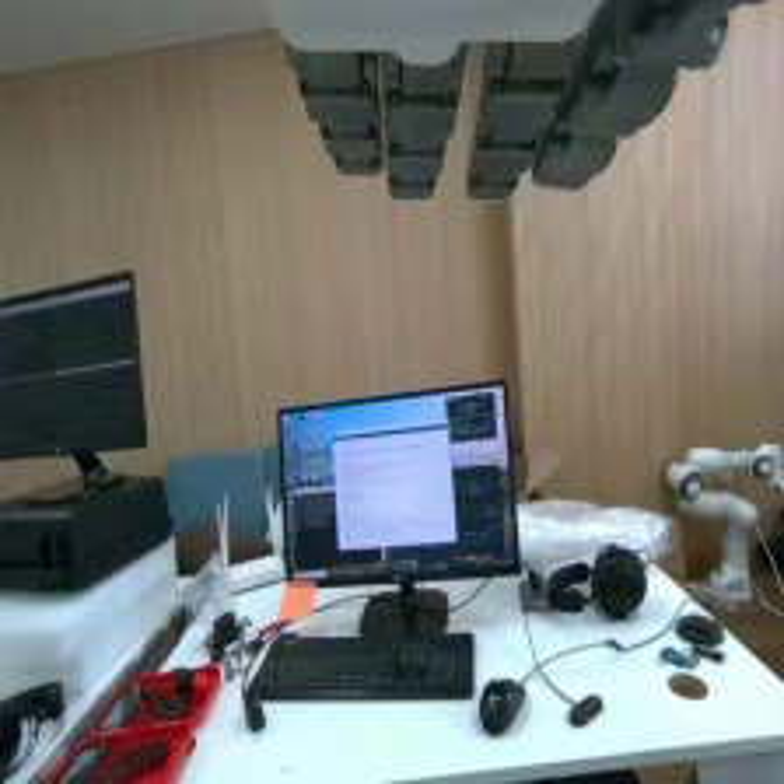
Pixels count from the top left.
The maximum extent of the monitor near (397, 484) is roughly 54 centimetres.
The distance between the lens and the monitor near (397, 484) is 110 centimetres.
